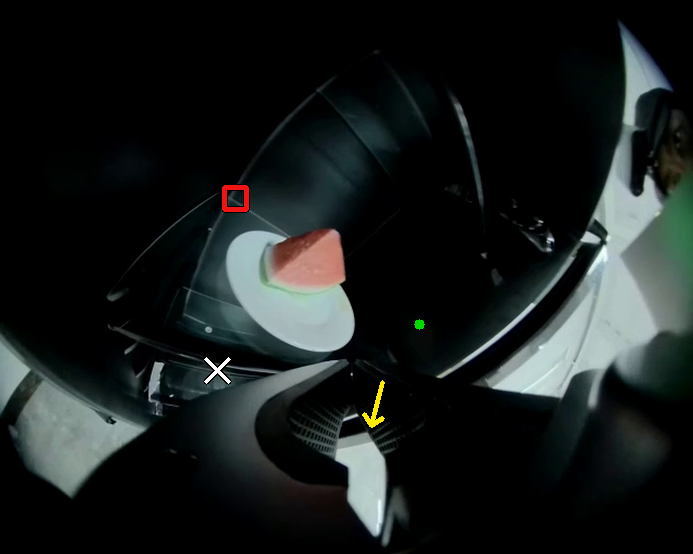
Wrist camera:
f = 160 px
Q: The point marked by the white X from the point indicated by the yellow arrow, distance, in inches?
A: around 17.8 inches
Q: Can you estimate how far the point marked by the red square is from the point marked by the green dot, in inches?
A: around 13.9 inches
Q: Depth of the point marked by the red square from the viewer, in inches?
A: around 8.2 inches
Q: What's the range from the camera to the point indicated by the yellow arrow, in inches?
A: around 2.6 inches
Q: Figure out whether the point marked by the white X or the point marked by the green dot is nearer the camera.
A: the point marked by the green dot
